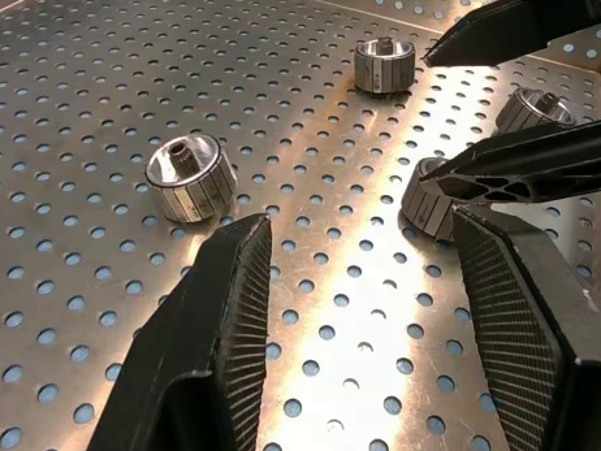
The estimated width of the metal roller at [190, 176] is 3 cm.
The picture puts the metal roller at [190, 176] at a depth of 22 cm.
